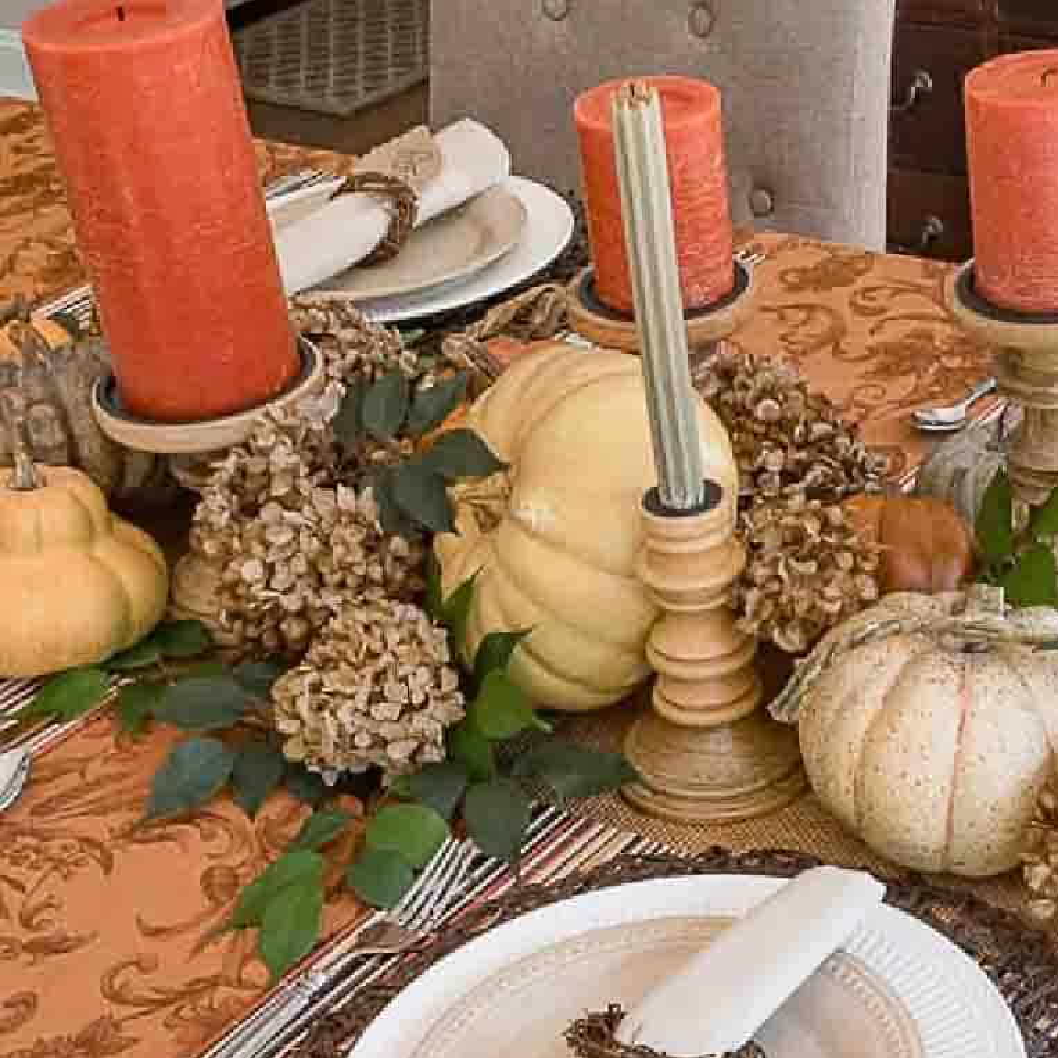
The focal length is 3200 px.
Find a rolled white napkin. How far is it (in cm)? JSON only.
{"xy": [667, 1022], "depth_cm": 115.9}
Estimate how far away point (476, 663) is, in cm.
138.9
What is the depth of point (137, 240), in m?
1.398
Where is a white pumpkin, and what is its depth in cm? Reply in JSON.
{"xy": [947, 724], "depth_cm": 126.8}
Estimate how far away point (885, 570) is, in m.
1.374
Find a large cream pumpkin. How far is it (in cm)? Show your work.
Pixel: (567, 523)
Edges: (551, 706), (581, 351)
Size in pixels = √((581 − 551)² + (706 − 351)²) = 356 px
Real size ≈ 15.3 cm
Distance = focal length × real size / size in pixels = 3200 × 15.3 / 356 = 137.5 cm
